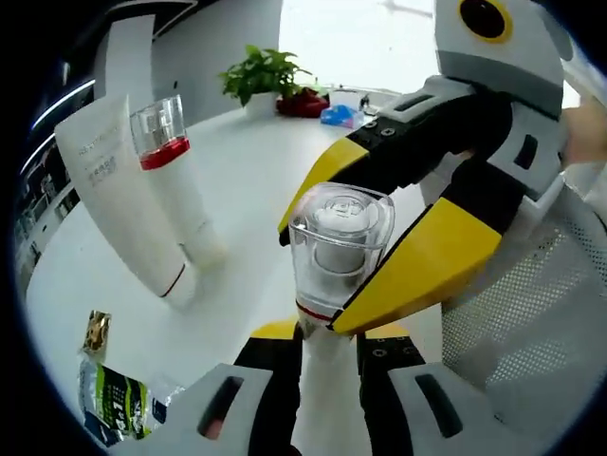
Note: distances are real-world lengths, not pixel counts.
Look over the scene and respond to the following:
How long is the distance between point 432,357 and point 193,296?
21.8 cm

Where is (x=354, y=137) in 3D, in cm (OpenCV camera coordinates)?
(1.3, -4.0, 7.6)

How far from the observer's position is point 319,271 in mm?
62

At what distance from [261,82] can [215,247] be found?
0.72 meters

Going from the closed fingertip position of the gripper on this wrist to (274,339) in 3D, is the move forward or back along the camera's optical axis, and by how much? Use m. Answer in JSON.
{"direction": "back", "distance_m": 0.043}

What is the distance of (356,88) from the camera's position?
5.394 ft

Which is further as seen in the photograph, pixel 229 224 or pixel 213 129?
pixel 213 129

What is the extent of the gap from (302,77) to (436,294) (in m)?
1.54

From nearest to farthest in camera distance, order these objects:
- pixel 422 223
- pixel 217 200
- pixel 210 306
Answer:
pixel 422 223 → pixel 210 306 → pixel 217 200

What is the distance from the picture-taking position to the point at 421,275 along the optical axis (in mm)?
43

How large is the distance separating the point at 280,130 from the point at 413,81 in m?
1.84

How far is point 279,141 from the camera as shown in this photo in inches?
19.43

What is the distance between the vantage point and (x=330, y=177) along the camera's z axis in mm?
72

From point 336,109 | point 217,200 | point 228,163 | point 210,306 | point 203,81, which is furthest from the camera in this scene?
point 203,81

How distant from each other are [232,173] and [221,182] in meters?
0.04

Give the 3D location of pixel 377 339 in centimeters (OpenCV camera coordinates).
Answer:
(2.5, 4.8, 8.0)

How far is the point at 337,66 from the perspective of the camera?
1.51 meters

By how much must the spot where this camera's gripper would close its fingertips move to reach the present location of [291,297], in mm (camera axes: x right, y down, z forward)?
(-24, 5, 44)

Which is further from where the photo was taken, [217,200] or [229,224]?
[217,200]

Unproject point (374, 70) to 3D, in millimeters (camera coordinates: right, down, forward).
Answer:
(521, -1643, 1480)

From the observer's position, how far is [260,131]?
0.58 meters

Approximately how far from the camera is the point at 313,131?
57.1 cm

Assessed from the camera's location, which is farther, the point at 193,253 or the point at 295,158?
the point at 295,158

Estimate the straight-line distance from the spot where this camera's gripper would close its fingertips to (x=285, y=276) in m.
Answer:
0.07

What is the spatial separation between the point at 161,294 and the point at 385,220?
0.562 feet

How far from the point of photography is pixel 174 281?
13.1 centimetres

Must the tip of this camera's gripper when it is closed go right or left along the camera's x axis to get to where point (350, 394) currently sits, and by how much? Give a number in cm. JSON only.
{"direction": "right", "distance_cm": 2.2}
